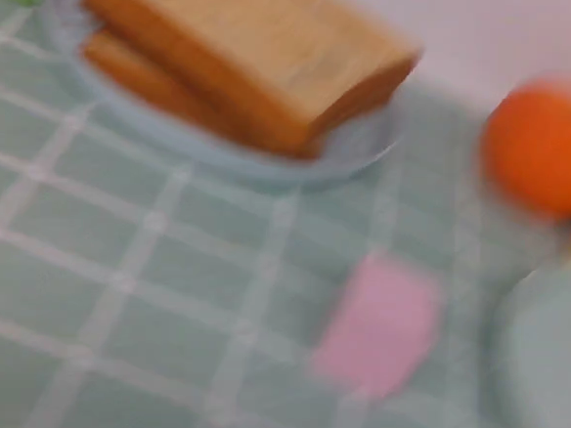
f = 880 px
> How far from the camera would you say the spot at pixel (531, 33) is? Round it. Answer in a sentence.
The spot at pixel (531, 33) appears at a camera distance of 0.54 metres.
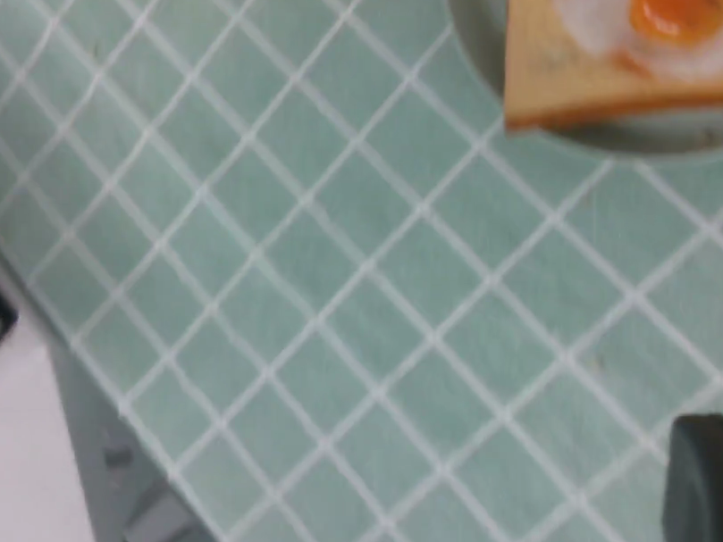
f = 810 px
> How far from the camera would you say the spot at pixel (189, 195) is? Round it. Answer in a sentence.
The spot at pixel (189, 195) appears at a camera distance of 0.44 metres.
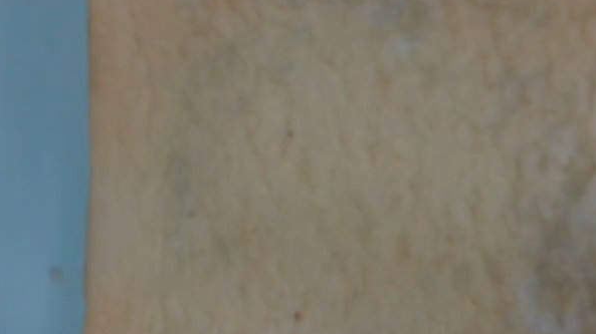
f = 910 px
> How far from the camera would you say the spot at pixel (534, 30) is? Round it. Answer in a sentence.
The spot at pixel (534, 30) appears at a camera distance of 0.12 metres.
